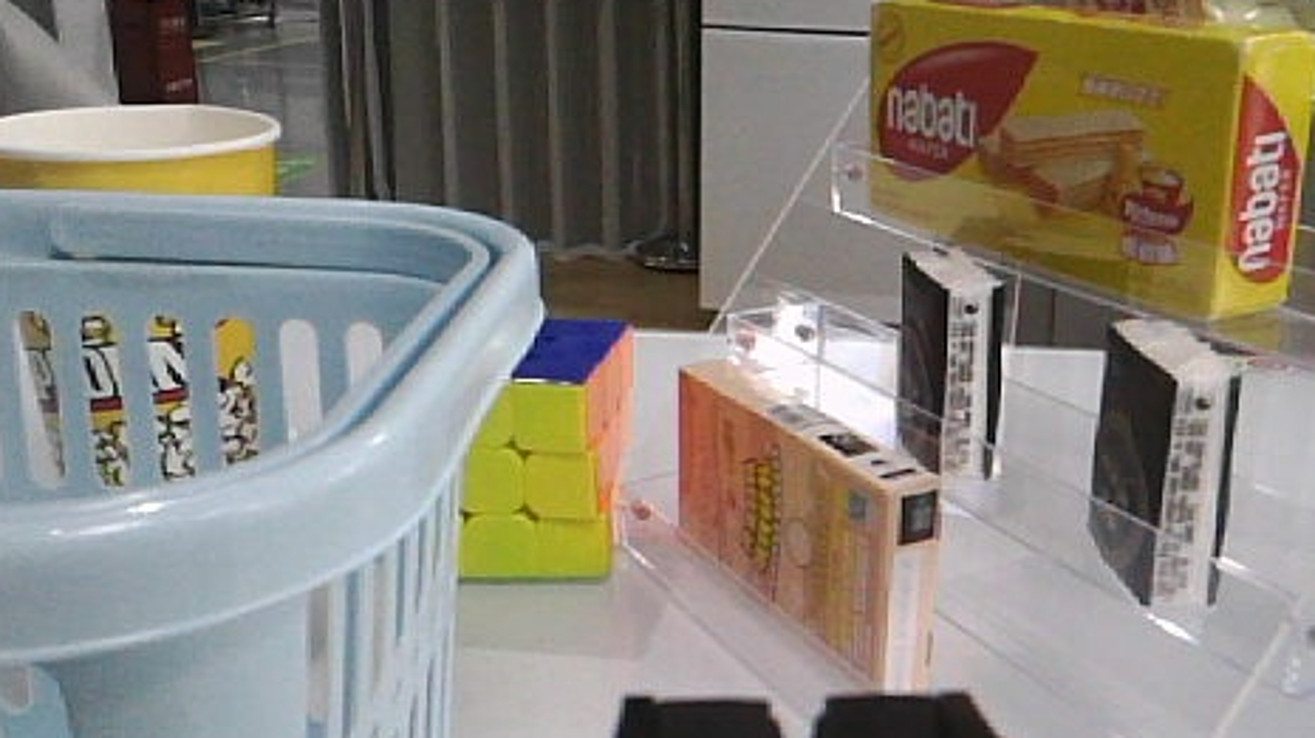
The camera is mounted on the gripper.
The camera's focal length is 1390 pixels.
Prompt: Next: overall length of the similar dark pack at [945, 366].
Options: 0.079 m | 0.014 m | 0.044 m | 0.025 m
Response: 0.079 m

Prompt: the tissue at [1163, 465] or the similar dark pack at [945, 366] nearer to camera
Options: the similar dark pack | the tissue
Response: the tissue

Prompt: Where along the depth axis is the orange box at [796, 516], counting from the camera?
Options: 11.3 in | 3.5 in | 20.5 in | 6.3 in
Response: 20.5 in

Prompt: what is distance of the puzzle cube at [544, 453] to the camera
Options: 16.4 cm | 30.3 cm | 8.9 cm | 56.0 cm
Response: 56.0 cm

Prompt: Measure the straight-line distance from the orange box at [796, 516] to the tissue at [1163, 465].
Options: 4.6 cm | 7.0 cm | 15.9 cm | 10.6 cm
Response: 15.9 cm

